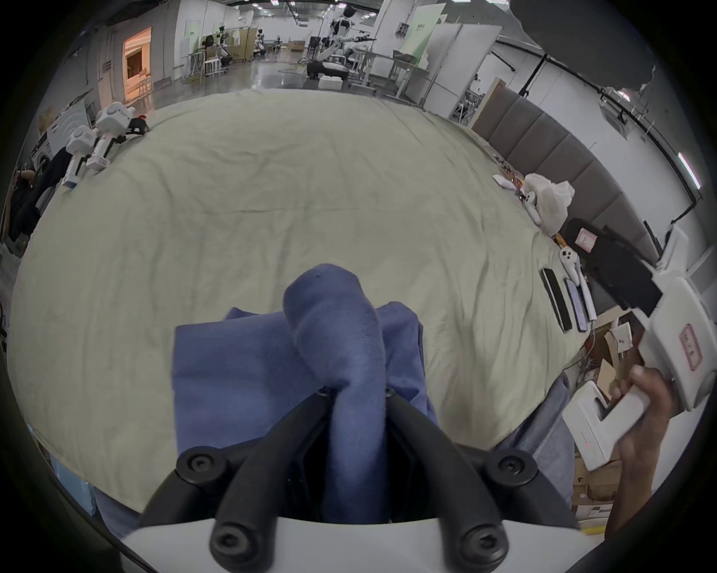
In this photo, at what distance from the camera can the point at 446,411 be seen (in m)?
0.185

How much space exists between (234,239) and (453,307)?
258 millimetres

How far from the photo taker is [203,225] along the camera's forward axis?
7.61 inches

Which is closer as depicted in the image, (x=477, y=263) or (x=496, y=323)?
(x=496, y=323)

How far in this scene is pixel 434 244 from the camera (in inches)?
10.74

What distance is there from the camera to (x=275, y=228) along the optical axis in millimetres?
216

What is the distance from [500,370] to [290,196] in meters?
0.349

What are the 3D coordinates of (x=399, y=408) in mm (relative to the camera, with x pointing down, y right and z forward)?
(49, 16, 75)

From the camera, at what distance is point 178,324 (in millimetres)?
143

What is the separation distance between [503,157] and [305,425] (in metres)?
1.105

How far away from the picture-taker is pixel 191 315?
15.1 cm

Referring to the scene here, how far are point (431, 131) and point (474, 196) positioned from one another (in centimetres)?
34.6

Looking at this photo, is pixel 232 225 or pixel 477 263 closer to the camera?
pixel 232 225

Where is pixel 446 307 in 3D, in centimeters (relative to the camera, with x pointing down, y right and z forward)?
(2.3, 10.2, 23.2)

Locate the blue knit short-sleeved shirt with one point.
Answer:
[270,360]

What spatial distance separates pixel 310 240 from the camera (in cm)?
22.1

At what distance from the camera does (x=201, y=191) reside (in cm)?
21.3
